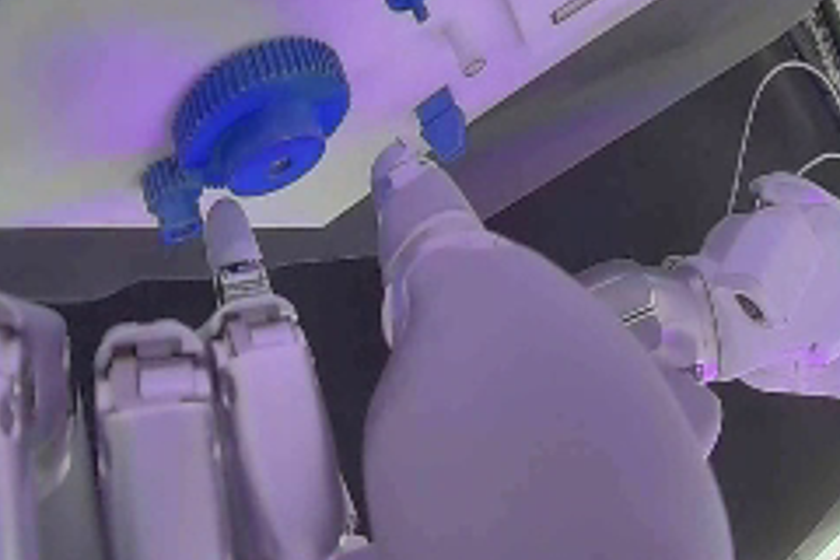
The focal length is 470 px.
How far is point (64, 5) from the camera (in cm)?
8.2
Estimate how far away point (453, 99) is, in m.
0.214
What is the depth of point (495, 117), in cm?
28.8
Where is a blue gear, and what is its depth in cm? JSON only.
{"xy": [264, 117], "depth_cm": 13.7}
